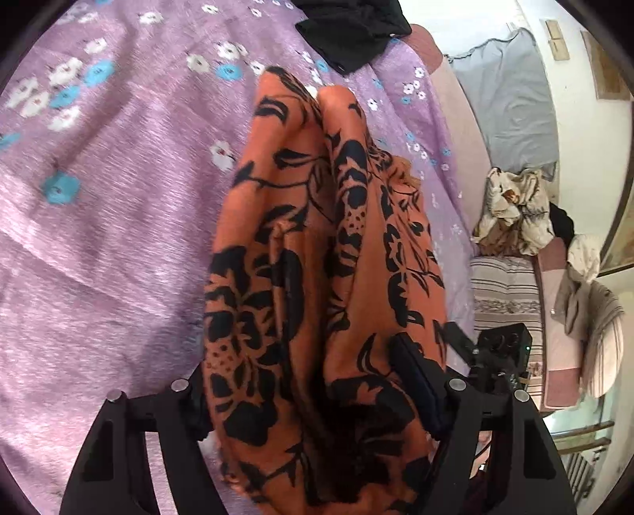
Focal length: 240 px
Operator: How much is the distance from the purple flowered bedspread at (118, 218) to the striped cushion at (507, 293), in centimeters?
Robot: 107.3
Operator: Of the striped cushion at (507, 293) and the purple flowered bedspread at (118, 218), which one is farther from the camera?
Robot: striped cushion
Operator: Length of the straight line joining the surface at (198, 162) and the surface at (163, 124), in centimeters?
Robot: 3.3
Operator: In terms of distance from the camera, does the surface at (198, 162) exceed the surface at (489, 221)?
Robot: no
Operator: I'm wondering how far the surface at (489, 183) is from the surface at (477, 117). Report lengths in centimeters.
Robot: 21.6
